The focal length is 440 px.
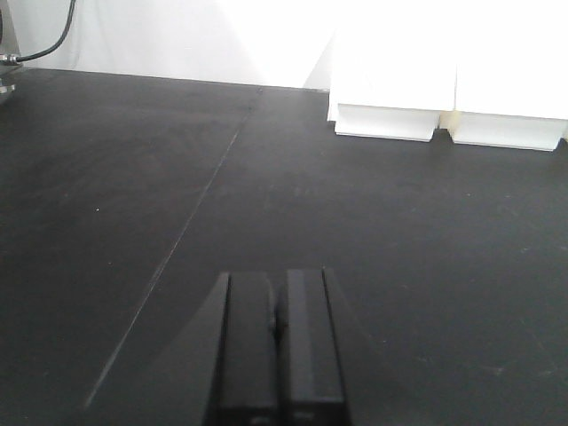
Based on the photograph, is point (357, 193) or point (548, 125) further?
point (548, 125)

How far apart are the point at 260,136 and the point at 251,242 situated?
24.3 cm

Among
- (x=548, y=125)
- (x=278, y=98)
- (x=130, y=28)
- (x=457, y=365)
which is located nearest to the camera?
(x=457, y=365)

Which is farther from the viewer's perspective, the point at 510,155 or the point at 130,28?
the point at 130,28

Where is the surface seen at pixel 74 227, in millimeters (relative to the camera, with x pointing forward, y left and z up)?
(402, 182, -32)

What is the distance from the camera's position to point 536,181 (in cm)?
50.9

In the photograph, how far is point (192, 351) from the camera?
8.0 centimetres

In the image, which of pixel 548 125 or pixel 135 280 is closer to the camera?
pixel 135 280

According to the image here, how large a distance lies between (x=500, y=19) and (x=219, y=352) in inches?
31.10

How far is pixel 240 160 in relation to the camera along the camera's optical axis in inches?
21.01

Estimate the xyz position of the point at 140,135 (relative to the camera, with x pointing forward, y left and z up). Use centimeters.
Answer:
(58.8, 18.0, 7.6)

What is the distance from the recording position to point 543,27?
0.685 meters

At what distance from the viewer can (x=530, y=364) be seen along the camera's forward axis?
0.942 feet

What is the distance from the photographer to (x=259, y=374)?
0.253ft

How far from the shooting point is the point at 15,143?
55.2 centimetres

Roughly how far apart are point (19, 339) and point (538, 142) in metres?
0.606

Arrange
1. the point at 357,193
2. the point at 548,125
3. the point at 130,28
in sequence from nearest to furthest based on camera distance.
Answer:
1. the point at 357,193
2. the point at 548,125
3. the point at 130,28

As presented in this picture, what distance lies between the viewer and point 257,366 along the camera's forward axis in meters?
0.079

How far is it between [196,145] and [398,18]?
1.339ft

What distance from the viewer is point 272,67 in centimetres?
79.2

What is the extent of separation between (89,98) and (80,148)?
0.194 meters

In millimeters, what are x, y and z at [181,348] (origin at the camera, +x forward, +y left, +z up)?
(81, 17, -29)

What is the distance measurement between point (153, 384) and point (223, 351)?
0.015 metres
